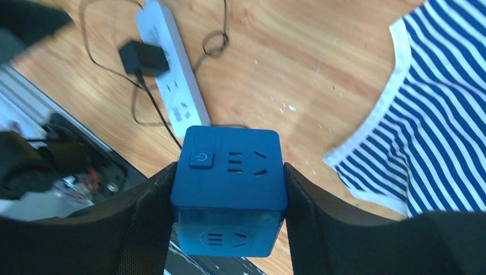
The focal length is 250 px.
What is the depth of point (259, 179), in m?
0.128
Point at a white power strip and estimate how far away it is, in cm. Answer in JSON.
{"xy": [156, 21], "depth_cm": 30.9}
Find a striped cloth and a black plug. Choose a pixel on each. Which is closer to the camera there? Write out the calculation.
Striped cloth: pixel (409, 163), depth ≈ 23.6 cm
Black plug: pixel (144, 59), depth ≈ 27.4 cm
Compare the depths: 23.6 < 27.4
Closer: striped cloth
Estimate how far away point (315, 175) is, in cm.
29.1
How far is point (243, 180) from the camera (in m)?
0.127
